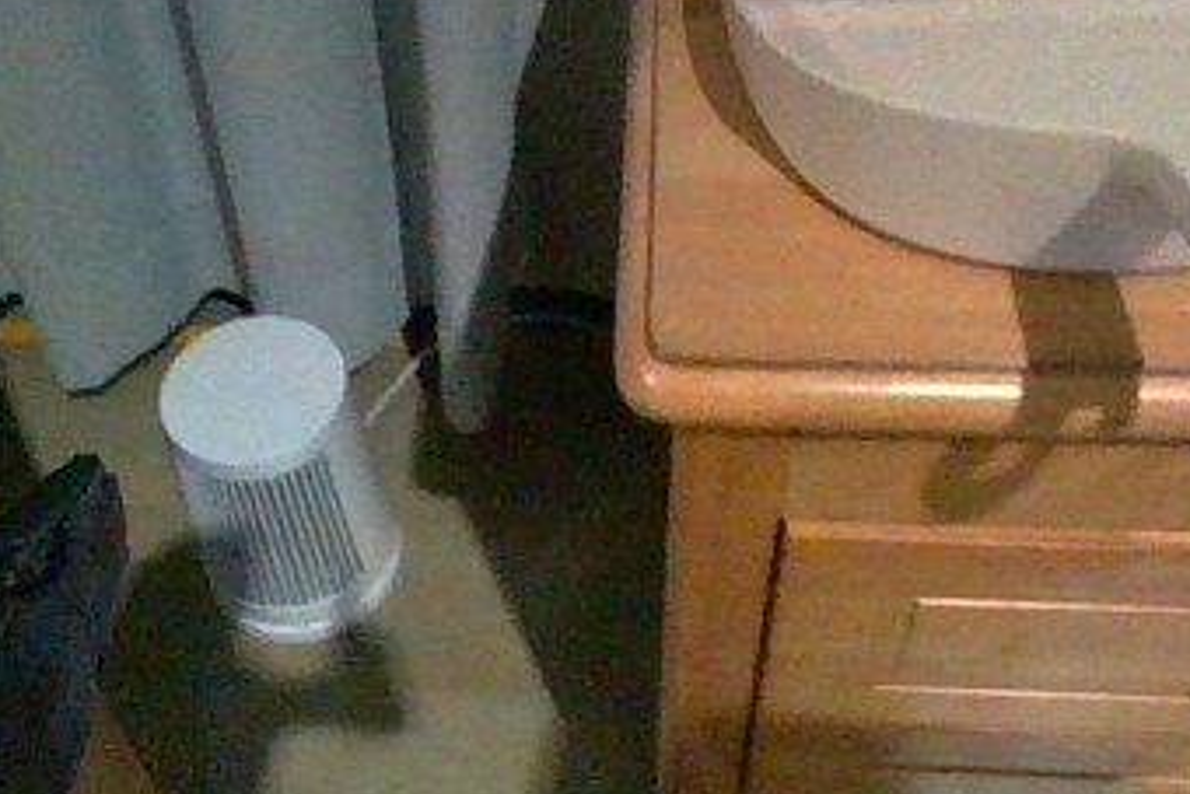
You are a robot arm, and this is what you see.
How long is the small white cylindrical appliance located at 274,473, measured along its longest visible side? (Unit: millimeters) roughly 216 millimeters
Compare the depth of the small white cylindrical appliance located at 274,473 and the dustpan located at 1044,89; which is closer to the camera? the dustpan
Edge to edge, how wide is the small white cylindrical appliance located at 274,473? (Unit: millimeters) roughly 108 millimeters
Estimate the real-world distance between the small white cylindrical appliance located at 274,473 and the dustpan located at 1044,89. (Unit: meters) roughly 0.478 meters
